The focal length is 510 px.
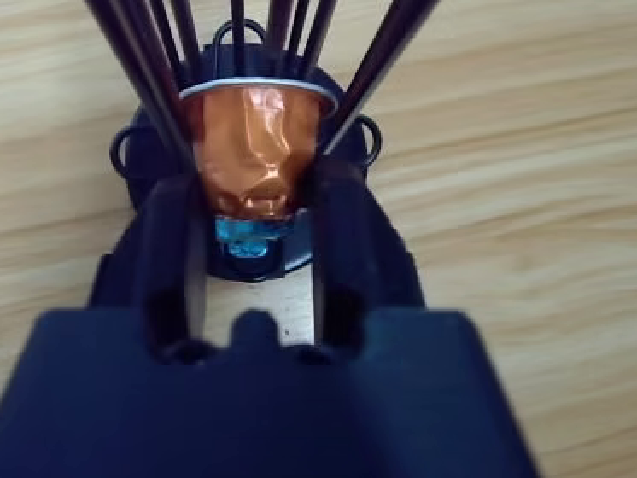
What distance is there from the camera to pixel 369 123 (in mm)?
215

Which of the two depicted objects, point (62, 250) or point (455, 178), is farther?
point (455, 178)

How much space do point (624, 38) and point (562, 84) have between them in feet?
0.142

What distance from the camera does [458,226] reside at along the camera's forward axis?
24.8 centimetres

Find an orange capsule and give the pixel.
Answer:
(248,149)

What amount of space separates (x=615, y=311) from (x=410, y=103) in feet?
0.442

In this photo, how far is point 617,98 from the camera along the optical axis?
26.6 centimetres

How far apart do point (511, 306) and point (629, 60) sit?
0.458ft

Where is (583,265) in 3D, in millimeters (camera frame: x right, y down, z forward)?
(122, 12, 256)

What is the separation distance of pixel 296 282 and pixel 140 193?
0.081 meters

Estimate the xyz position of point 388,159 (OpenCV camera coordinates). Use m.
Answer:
(0.033, -0.038, 0.245)

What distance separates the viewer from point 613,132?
26.4cm

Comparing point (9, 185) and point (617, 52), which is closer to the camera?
point (9, 185)

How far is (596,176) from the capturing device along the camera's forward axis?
0.261 m

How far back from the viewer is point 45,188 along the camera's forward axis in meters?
0.218

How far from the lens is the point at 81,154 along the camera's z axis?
8.71 inches

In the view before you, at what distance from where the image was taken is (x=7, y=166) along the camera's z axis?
21.5 centimetres

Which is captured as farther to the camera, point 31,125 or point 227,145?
point 31,125
